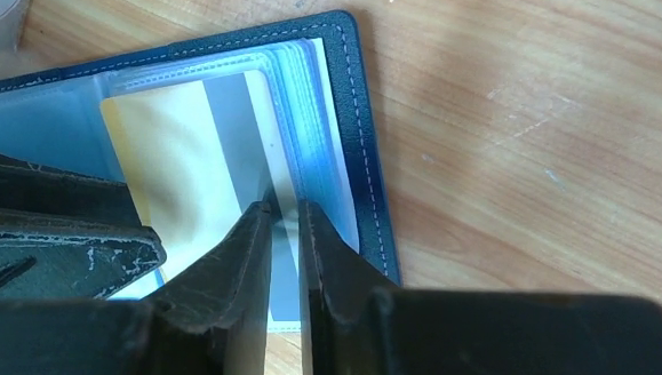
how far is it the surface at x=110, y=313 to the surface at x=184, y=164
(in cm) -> 12.0 cm
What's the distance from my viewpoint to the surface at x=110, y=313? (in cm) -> 3.3 cm
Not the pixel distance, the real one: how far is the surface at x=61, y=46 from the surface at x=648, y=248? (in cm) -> 18.9 cm
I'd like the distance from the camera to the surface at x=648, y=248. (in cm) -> 14.0 cm
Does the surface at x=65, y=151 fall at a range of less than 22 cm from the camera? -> yes
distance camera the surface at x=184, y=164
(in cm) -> 14.7 cm
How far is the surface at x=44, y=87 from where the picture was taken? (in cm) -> 15.6 cm
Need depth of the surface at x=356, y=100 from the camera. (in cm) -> 13.6 cm
